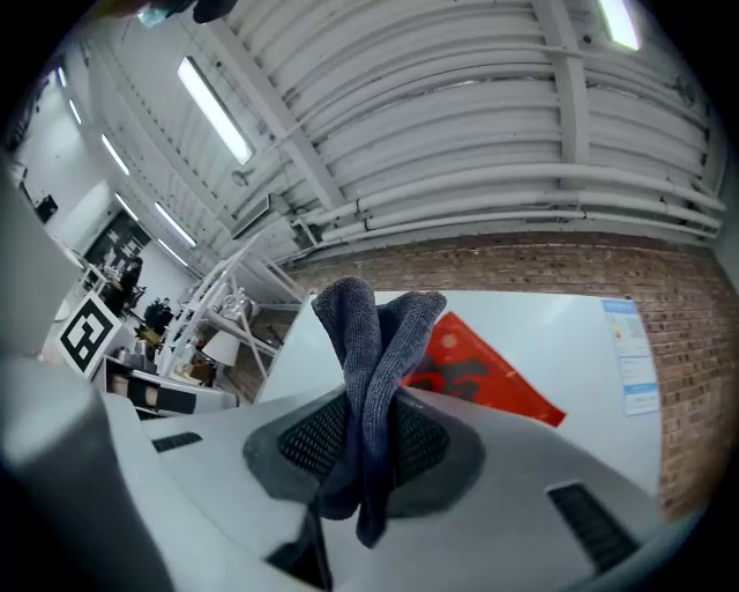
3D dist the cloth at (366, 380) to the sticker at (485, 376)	11 centimetres
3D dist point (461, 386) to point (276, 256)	242 centimetres
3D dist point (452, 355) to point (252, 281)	155 centimetres
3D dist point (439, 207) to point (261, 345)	144 centimetres
